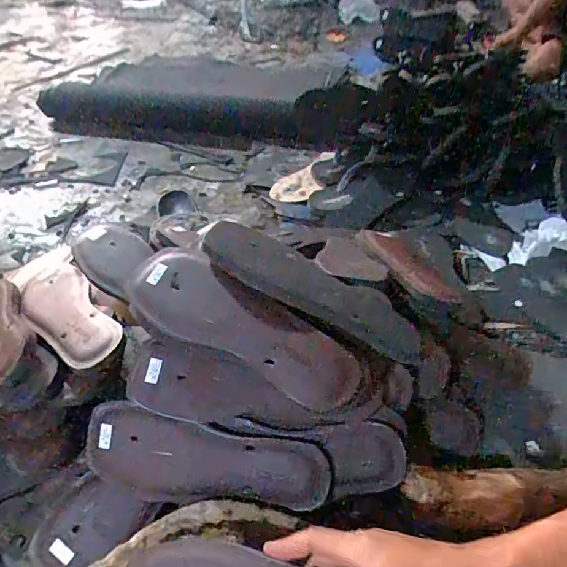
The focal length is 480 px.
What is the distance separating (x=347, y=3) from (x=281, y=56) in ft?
0.835

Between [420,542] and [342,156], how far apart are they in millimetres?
905

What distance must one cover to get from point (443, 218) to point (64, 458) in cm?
77.2

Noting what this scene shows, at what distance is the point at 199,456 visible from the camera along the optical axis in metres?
0.479

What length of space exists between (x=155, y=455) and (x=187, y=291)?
0.168 meters

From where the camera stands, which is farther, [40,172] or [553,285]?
[40,172]

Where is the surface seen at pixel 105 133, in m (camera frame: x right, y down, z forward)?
(-0.427, -0.361, 1.158)

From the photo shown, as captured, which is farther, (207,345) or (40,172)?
(40,172)

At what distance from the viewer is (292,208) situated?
942mm

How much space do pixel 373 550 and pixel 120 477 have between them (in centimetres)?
27.2

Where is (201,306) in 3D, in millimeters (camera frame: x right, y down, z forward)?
(-80, 22, 470)

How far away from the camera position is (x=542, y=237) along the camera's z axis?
2.737ft

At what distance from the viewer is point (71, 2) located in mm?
1859

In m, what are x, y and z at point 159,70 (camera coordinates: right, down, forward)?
(-0.363, -0.623, 1.405)

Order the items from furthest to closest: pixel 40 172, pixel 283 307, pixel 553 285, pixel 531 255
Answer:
pixel 40 172, pixel 531 255, pixel 553 285, pixel 283 307

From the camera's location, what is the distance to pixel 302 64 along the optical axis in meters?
1.773

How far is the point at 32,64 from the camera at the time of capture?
1467 mm

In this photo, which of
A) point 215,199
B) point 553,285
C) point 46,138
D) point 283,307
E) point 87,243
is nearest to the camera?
point 283,307

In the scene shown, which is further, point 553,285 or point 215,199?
point 215,199

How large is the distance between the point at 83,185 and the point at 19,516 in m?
0.691

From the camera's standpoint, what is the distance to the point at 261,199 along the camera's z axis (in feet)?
3.136

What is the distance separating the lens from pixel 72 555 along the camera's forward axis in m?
0.476

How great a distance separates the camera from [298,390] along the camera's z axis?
0.483 meters
